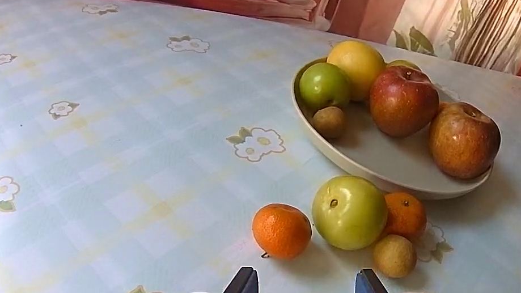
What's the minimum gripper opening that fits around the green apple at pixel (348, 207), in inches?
1.8 inches

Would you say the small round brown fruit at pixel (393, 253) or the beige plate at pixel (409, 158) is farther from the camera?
the beige plate

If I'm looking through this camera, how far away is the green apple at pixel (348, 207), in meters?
0.253 meters

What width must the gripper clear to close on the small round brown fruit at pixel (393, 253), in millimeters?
27 millimeters

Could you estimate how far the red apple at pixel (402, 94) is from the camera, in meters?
0.336 meters

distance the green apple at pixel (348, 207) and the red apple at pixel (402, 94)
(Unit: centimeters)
13.0 centimeters

